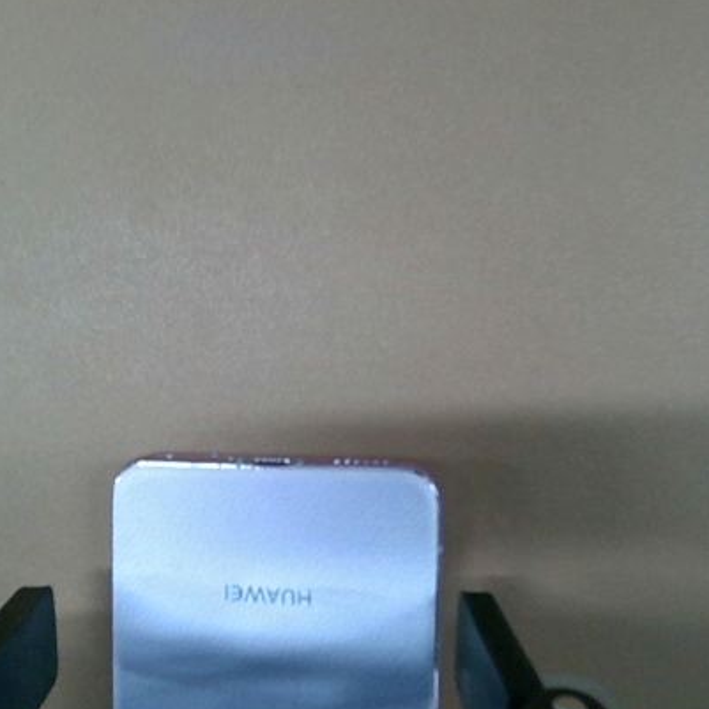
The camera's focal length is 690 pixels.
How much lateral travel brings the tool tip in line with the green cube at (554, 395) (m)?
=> I can't answer that: there isn't a green cube in the photo.
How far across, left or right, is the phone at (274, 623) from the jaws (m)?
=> Best guess: 0.003 m to the right.
